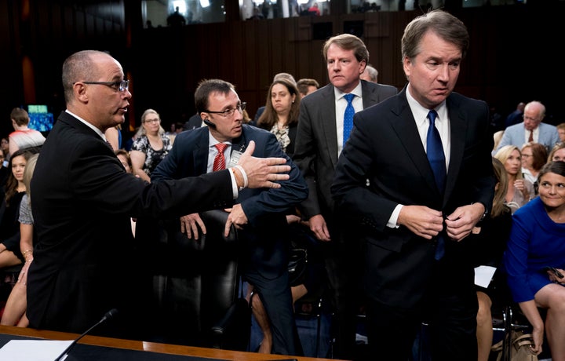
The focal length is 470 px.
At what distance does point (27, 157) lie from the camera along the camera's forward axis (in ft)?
11.3

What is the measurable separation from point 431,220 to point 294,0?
11.2 meters

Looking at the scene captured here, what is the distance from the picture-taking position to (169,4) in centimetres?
1273

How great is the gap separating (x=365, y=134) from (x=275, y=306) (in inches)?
42.7

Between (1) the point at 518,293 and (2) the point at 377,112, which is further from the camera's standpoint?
(1) the point at 518,293

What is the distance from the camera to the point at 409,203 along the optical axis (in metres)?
1.65

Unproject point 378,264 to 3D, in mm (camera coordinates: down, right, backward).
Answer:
(302, 348, -1692)

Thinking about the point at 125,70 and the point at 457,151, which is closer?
the point at 457,151

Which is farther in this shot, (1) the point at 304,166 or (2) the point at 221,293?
(1) the point at 304,166

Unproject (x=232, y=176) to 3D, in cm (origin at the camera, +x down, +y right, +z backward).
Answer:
(-1, -17, -161)

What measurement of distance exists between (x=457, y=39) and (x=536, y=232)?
1.47 m

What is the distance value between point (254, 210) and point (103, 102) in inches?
32.4

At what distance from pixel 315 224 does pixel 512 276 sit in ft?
3.59

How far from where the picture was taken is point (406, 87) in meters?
1.70

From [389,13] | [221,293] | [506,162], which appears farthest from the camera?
[389,13]

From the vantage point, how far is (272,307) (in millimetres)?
2328

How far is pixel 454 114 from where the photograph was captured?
1.64 m

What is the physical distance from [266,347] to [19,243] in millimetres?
1894

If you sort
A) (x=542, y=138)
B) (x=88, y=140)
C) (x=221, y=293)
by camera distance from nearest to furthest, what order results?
(x=88, y=140)
(x=221, y=293)
(x=542, y=138)

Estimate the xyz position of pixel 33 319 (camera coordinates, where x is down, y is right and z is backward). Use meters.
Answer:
(0.48, -0.86, -1.62)

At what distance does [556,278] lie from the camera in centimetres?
253

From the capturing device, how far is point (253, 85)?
11961mm

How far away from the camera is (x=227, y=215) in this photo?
203 cm
